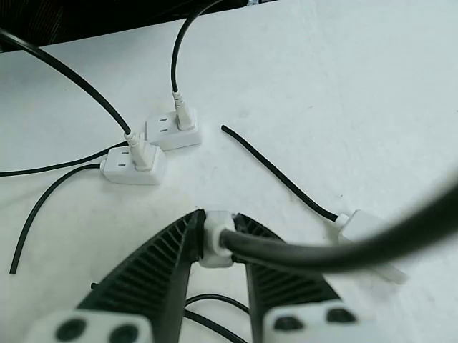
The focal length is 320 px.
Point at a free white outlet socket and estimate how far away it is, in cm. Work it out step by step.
Position in the image: (162, 132)
Endpoints: (167, 112), (175, 148)
Size in pixels = √((175 - 167)² + (148 - 112)²) = 37 px
Physical size ≈ 3.2 cm
Distance = focal length × physical size / size in pixels = 320 × 3.2 / 37 = 27.7 cm
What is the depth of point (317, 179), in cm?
25.8
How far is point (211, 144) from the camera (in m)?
0.289
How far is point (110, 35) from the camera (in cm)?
38.3
